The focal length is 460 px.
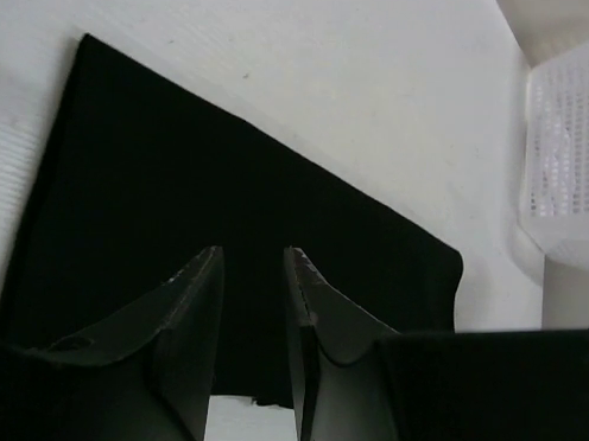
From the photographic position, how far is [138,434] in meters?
0.06

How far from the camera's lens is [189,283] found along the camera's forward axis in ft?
0.35

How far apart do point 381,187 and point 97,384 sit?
14.53 inches

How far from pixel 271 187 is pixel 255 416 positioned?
14.1 cm

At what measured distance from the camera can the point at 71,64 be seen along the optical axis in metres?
0.20

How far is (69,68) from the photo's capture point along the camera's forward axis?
19.9cm

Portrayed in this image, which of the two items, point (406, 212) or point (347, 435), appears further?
point (406, 212)

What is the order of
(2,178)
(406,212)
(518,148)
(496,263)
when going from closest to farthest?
(2,178) < (406,212) < (496,263) < (518,148)

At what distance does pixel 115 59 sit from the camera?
0.701ft

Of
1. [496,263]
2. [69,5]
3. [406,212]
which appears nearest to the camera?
[69,5]

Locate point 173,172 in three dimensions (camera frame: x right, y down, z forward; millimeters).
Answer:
(-63, -25, 237)

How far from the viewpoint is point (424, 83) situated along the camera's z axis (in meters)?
0.47

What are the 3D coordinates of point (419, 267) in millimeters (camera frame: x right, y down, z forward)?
(116, 43, 440)

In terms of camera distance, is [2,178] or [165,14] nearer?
[2,178]

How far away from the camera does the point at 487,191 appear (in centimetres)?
59.9

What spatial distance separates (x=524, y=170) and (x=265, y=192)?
22.03 inches

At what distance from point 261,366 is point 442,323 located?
9.62 inches

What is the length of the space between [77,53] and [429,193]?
36.0 centimetres

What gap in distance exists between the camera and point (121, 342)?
0.07m

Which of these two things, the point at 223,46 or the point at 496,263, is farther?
the point at 496,263

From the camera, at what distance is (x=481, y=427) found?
0.03 meters

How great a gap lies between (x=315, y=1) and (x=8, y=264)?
0.889ft

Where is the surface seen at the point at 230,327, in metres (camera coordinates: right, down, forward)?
(-0.036, 0.061, 0.262)
